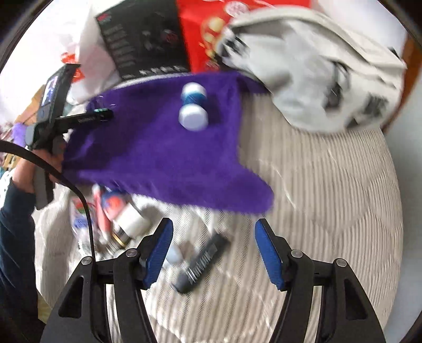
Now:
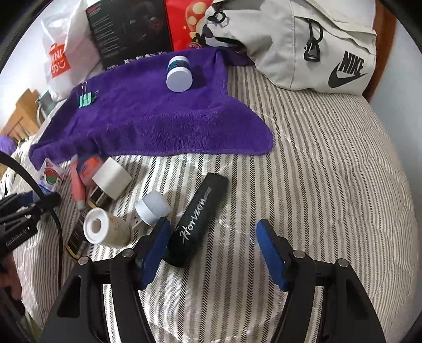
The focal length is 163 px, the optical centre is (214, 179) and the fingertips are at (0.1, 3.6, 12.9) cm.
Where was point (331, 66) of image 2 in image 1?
[350, 112]
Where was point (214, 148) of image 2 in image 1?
[219, 206]
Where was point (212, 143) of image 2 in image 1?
[217, 201]
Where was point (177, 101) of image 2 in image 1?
[189, 146]
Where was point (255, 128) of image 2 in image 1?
[257, 192]
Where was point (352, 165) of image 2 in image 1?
[344, 223]
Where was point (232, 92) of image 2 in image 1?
[245, 135]
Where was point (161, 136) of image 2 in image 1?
[174, 192]
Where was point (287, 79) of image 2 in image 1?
[303, 122]
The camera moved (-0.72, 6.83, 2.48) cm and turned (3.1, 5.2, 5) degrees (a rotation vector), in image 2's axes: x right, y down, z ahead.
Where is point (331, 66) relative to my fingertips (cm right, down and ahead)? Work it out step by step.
Match in image 1: (350, 112)
Lens distortion: too large to triangulate
Depth by eye ≈ 14.9 cm
Right of the camera ≈ 17.5 cm
Down from the camera ≈ -16.9 cm
Offset = (right, down, depth) - fingertips = (17.5, -16.9, 14.9) - (0.1, 3.6, 12.9) = (17.4, -20.5, 2.0) cm
Is that point where the fingertips would close? no
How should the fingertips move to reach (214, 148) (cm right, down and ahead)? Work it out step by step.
Match in image 1: (219, 206)
Lens distortion: small
Without the rotation = (219, 206) rotated by (-3.1, -5.2, -5) degrees = (207, 215)
Disparity in y = 215 - 148 = 67 px
Pixels from centre = 215 - 179 = 36 px
Depth = (focal length * move down - pixels from centre * move ahead) / disparity = (163 * 6.83 - 36 * 2.48) / 67 = (1113.29 - 89.28) / 67 = 1024.01 / 67 = 15.3 cm
Right of the camera = (x - centre x) * depth / focal length = (214 - 214) * 15.3 / 163 = 0.0 cm
Down from the camera = (y - centre y) * depth / focal length = (148 - 179) * 15.3 / 163 = -2.9 cm
Offset = (right, down, depth) - fingertips = (0.0, -2.9, 15.3) - (0.1, 3.6, 12.9) = (-0.1, -6.5, 2.4) cm
Is that point where the fingertips would close? no
